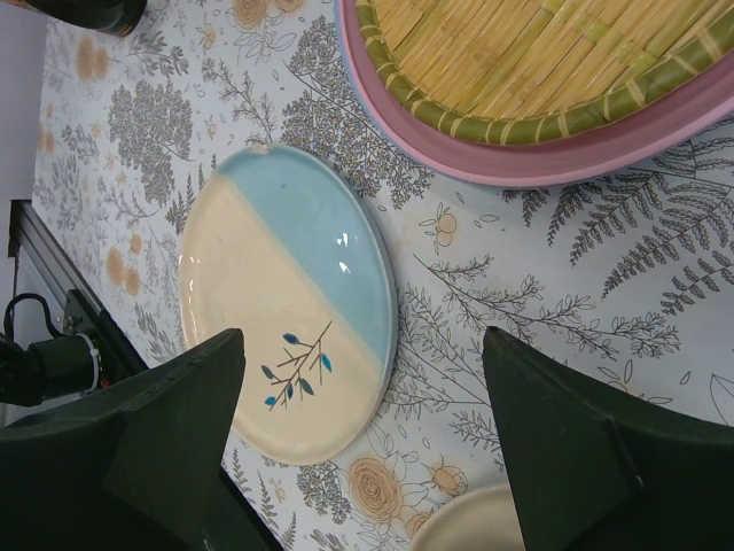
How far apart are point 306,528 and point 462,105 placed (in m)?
0.287

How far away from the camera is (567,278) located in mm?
191

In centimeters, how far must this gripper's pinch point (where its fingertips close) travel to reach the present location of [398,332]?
10.3

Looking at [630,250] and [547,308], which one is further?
[547,308]

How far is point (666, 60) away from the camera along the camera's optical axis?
0.433 feet

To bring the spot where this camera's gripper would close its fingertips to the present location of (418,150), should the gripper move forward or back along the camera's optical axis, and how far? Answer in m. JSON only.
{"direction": "forward", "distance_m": 0.043}

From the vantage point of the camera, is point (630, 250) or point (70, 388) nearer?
point (630, 250)

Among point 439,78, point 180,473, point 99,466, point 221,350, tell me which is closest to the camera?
point 99,466

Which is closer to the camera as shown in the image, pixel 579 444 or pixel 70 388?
pixel 579 444

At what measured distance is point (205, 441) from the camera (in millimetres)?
113

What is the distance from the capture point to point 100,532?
0.071 meters

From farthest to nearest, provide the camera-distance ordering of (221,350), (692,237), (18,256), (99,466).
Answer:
(18,256)
(692,237)
(221,350)
(99,466)

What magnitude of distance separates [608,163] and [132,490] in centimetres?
15.4

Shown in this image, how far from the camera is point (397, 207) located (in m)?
0.241

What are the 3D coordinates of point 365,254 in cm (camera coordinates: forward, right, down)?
(24.6, -0.1, -1.4)

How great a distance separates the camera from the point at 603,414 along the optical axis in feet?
0.254

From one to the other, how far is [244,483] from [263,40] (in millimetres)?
324

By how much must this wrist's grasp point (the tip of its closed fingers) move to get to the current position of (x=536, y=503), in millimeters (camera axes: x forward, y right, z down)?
(-47, 40, 32)

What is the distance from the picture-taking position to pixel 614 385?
0.600 ft

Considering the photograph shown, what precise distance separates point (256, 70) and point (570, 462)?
0.301 meters

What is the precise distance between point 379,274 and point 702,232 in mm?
141

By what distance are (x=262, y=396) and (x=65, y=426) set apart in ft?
0.839

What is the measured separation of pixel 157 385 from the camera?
0.307 feet

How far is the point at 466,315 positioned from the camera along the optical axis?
22.2 centimetres

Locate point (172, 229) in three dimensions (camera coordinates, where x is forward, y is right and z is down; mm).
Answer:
(386, -167, -44)

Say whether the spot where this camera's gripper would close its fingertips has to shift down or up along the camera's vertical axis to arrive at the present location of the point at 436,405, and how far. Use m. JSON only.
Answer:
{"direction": "down", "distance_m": 0.047}

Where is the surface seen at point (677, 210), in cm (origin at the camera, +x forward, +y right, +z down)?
(16.5, 11.4, -2.6)
